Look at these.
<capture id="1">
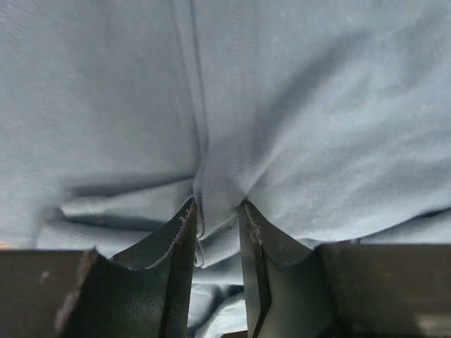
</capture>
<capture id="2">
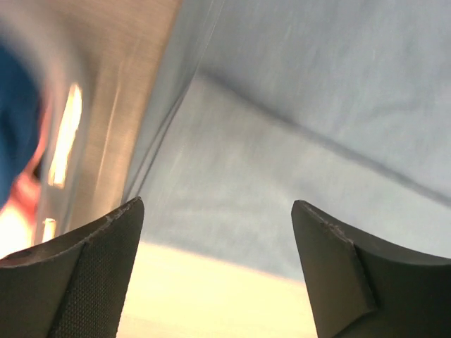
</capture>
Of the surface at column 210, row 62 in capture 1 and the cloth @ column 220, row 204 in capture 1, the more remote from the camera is the cloth @ column 220, row 204 in capture 1.
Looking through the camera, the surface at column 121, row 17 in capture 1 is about 10.7 cm away.
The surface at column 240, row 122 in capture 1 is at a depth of 12.9 cm.
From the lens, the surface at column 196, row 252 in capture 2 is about 24.9 cm away.
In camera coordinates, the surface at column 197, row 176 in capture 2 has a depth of 21.3 cm.
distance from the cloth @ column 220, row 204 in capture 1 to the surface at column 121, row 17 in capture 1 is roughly 9.1 cm
